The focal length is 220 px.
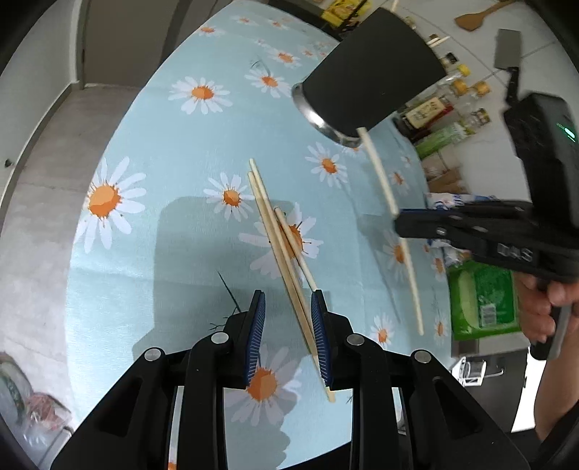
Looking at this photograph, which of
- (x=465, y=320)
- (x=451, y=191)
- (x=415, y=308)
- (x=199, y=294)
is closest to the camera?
(x=199, y=294)

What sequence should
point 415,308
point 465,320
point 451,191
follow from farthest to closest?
point 451,191 → point 465,320 → point 415,308

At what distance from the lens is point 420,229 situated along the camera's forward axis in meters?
0.142

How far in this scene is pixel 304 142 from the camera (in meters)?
0.214

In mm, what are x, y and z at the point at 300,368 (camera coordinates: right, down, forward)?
(7, 91, 142)

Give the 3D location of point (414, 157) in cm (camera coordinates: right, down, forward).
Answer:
(25.7, -17.6, 39.2)

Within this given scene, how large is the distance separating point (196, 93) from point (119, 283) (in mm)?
173

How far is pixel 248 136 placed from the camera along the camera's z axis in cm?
17.8

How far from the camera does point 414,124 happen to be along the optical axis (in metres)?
0.376

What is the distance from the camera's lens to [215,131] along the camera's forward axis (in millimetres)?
161

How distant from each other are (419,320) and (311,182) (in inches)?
8.49

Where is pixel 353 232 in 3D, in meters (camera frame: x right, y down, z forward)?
(0.060, -0.009, 0.212)

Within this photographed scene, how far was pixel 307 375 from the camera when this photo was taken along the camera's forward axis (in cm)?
14.2

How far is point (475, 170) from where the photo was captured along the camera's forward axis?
0.331m

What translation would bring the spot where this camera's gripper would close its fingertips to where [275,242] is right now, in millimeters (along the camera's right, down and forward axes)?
(-11, -35, 29)

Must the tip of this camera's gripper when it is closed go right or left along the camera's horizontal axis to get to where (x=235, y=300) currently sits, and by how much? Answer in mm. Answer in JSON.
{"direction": "left", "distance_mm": 35}

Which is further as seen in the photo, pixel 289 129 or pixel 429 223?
pixel 289 129

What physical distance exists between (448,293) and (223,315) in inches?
14.53

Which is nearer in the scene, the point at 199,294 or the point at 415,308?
the point at 199,294

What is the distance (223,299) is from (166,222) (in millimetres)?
60

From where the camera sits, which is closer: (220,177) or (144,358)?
(144,358)

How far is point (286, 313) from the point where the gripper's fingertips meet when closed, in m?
0.024

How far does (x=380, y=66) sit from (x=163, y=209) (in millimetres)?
226

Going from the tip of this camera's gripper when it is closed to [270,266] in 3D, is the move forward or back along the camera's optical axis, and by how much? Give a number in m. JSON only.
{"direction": "forward", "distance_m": 0.024}

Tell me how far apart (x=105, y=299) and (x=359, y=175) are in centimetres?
26.8

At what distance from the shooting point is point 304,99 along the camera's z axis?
22.7 centimetres

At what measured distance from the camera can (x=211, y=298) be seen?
12.6 cm
